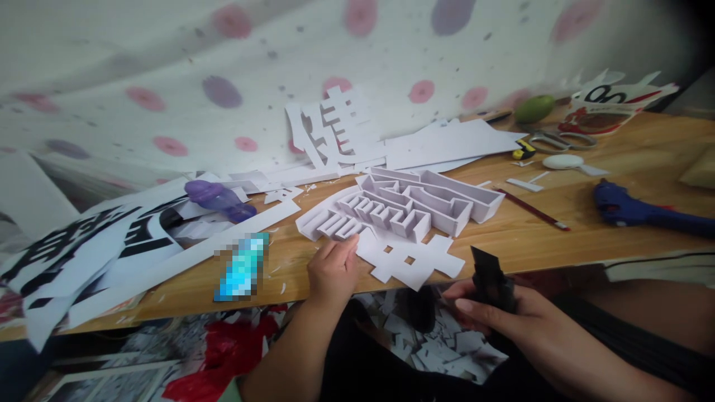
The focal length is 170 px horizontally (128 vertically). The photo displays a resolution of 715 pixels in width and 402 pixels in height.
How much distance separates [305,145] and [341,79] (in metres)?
0.253

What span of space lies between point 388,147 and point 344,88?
0.241 metres

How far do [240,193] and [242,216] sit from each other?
0.542ft

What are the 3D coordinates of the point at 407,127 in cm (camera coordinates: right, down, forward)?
(17.2, -32.5, 59.7)

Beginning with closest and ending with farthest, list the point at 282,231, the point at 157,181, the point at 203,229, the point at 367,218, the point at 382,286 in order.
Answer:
1. the point at 382,286
2. the point at 367,218
3. the point at 282,231
4. the point at 203,229
5. the point at 157,181

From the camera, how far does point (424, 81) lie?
498mm

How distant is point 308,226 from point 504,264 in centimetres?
31.7

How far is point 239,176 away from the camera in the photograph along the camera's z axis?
0.643m

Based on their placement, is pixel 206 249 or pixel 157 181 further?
pixel 157 181

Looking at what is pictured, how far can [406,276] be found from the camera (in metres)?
0.258

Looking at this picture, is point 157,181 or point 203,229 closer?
point 203,229

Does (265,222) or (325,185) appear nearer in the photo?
(265,222)

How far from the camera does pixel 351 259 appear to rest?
0.844ft

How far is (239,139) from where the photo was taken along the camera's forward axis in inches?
23.31

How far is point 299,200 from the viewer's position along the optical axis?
0.503m

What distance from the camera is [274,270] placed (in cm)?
33.6

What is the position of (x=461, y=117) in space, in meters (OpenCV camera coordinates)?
(0.350, -0.362, 0.583)

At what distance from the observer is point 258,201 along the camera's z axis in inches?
22.80

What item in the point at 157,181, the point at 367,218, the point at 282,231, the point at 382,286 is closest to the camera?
the point at 382,286

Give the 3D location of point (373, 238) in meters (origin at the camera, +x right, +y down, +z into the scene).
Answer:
(0.031, 0.097, 0.326)

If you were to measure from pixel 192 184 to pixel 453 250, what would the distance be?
1.833 feet

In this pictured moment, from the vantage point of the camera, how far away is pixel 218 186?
42.0cm

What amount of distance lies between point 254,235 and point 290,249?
11.2 cm
